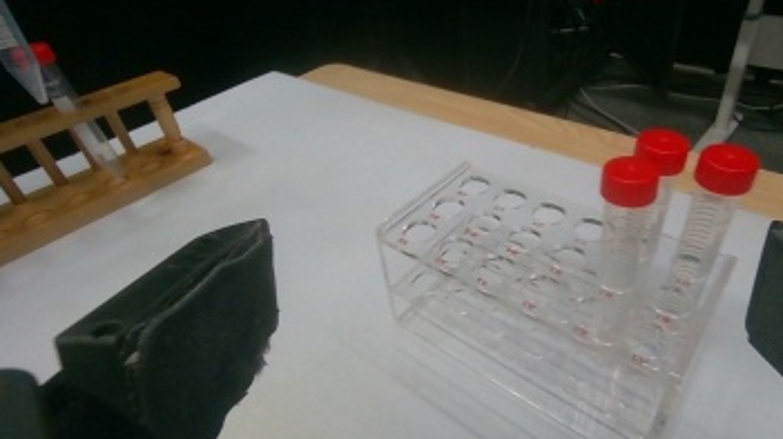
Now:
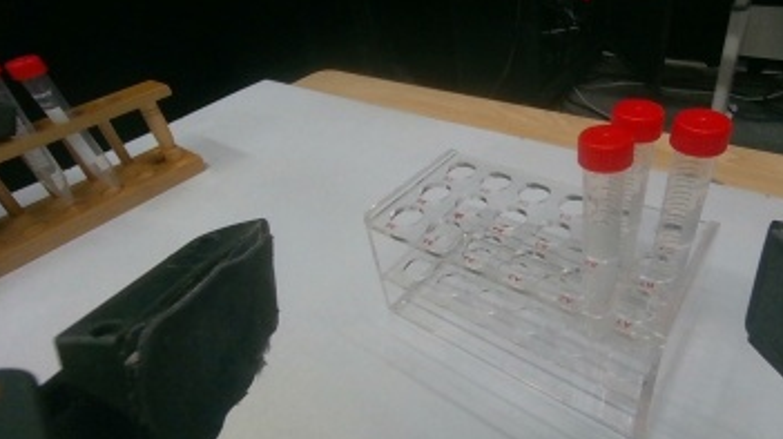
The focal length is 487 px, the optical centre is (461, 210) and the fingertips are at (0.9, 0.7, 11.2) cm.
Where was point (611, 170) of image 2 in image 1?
[635, 205]
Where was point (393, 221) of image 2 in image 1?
[405, 236]
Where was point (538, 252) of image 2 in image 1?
[552, 278]
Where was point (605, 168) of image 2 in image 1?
[630, 203]
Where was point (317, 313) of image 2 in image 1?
[322, 321]
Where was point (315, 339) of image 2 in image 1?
[319, 348]
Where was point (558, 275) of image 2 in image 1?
[573, 303]
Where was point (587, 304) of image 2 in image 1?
[601, 333]
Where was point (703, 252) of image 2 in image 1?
[721, 288]
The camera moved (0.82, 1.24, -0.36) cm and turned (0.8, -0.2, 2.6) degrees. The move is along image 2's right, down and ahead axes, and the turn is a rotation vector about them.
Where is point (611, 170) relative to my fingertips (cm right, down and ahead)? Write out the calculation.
Match in image 1: (635, 205)
Lens distortion: small
With the camera's turn undone = (635, 205) rotated by (-0.8, 0.2, -2.6) degrees = (637, 204)
Disparity in y = 204 - 170 = 34 px
Pixels from centre = 204 - 210 = -6 px
Depth = (focal length * move down - pixels from centre * move ahead) / disparity = (487 * 1.24 - (-6) * (-0.36)) / 34 = (603.88 - 2.16) / 34 = 601.72 / 34 = 17.7 cm
Right of the camera = (x - centre x) * depth / focal length = (611 - 461) * 17.7 / 487 = 5.5 cm
Down from the camera = (y - centre y) * depth / focal length = (170 - 210) * 17.7 / 487 = -1.5 cm
From the fingertips = (right, down, depth) - fingertips = (5.5, -1.5, 17.7) - (0.9, 0.7, 11.2) = (4.6, -2.2, 6.5) cm
Between the fingers? no
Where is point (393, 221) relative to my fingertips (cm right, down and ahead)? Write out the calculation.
Match in image 1: (405, 236)
Lens distortion: small
With the camera's turn undone = (405, 236) rotated by (-0.8, 0.2, -2.6) degrees = (408, 245)
Disparity in y = 245 - 221 = 24 px
Pixels from centre = 245 - 210 = 35 px
Depth = (focal length * move down - pixels from centre * move ahead) / disparity = (487 * 1.24 - 35 * (-0.36)) / 24 = (603.88 - (-12.6)) / 24 = 616.48 / 24 = 25.7 cm
Right of the camera = (x - centre x) * depth / focal length = (393 - 461) * 25.7 / 487 = -3.6 cm
Down from the camera = (y - centre y) * depth / focal length = (221 - 210) * 25.7 / 487 = 0.6 cm
From the fingertips = (right, down, depth) - fingertips = (-3.6, 0.6, 25.7) - (0.9, 0.7, 11.2) = (-4.5, -0.1, 14.5) cm
Between the fingers? no
